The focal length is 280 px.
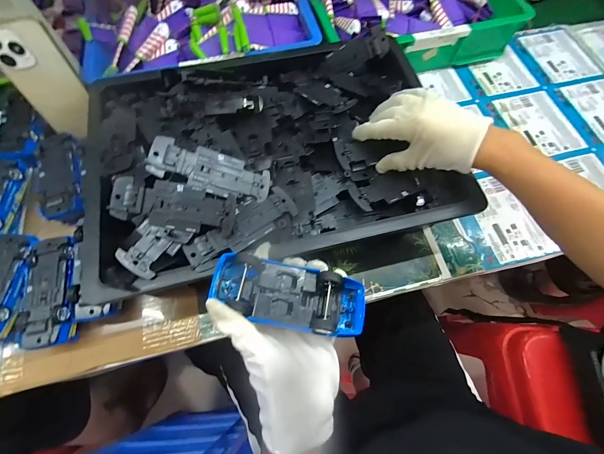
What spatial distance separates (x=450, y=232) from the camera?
1.357 ft

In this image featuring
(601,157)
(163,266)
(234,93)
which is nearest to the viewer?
(163,266)

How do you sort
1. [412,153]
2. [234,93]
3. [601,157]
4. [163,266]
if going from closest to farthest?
[163,266] → [412,153] → [234,93] → [601,157]

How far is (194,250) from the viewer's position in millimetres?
297

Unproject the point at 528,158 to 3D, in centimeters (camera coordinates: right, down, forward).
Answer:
(22.7, -6.8, 28.1)

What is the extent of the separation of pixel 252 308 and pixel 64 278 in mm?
268

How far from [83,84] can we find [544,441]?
651 millimetres

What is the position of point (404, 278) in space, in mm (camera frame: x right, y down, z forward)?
(141, 71, 387)

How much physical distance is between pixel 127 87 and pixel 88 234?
0.682ft

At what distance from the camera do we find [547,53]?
0.574 meters

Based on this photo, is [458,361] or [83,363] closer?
[83,363]

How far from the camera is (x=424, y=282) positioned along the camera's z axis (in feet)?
1.259

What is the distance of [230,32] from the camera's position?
43.4cm

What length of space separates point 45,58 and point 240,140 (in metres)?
0.285

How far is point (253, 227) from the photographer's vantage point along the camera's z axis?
0.308 meters

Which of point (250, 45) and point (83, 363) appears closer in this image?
point (83, 363)

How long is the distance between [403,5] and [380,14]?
0.292 feet

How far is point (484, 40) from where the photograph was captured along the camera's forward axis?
55.1cm

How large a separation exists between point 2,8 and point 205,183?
12.89 inches

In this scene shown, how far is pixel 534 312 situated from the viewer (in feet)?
3.543

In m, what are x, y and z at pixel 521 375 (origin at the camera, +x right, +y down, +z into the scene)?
(0.428, 0.289, 0.547)

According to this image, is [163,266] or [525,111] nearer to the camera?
[163,266]

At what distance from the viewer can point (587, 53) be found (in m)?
0.570
